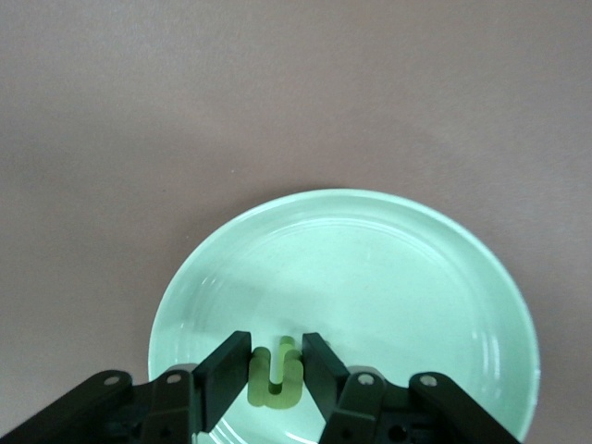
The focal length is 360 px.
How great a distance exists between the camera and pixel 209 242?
0.172 m

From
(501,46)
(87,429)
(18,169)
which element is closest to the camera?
(87,429)

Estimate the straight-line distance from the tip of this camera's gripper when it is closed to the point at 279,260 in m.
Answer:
0.053

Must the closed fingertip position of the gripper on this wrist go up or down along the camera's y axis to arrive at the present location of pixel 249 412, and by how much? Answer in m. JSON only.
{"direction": "down", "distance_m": 0.050}

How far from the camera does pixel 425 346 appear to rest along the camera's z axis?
0.199 m

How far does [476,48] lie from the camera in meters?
0.178

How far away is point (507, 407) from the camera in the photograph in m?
0.186

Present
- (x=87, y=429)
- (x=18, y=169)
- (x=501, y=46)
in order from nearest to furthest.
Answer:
(x=87, y=429) < (x=501, y=46) < (x=18, y=169)

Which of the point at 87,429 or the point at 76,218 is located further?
the point at 76,218

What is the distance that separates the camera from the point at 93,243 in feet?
0.676

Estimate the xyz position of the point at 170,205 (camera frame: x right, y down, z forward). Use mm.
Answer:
(-72, -11, 200)

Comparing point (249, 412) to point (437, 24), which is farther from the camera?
point (249, 412)

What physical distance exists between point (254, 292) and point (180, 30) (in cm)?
14.4

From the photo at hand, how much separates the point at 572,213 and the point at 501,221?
0.036 meters

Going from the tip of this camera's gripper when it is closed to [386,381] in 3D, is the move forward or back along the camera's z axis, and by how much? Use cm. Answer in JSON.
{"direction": "back", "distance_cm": 4.6}

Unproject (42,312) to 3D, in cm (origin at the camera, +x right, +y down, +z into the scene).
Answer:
(-15.5, 5.2, 21.5)

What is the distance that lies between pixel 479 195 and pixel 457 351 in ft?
0.284

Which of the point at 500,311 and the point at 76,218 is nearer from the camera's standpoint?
the point at 500,311

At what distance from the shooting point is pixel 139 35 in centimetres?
18.6

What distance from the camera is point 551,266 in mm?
193

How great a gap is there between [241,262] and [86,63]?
0.135 m

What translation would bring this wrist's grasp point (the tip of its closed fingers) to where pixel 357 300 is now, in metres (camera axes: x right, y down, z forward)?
(0.043, -0.021, 0.033)

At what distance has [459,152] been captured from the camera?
0.187 m

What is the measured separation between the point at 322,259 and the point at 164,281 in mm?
93

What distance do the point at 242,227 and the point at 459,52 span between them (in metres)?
0.139

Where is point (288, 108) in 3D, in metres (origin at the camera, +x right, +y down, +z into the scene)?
(-0.006, -0.062, 0.188)

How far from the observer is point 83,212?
203mm
